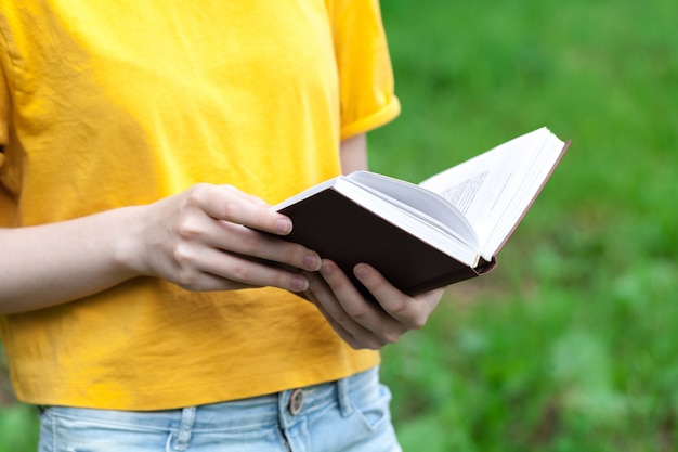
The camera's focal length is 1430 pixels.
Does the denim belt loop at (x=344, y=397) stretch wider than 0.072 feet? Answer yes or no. no
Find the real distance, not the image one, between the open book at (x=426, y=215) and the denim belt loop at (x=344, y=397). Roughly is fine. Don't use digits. one foot
